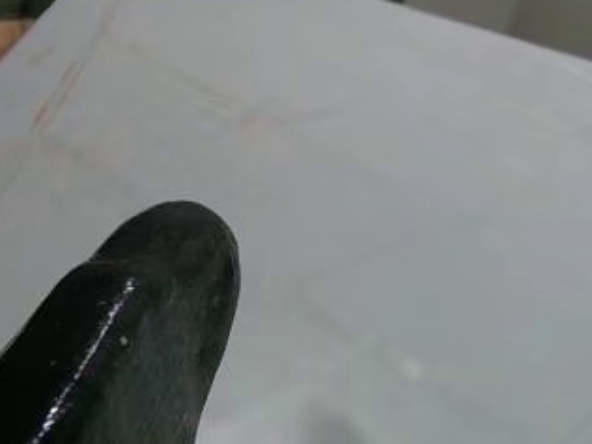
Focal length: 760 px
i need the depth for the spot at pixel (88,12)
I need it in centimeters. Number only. 48.1
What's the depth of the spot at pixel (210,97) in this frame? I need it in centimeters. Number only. 41.1
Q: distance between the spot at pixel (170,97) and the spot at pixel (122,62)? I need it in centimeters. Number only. 4.6
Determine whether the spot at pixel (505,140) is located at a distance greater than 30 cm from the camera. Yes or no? yes
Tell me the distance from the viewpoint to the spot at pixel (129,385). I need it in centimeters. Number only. 7.1
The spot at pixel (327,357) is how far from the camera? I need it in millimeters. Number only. 245
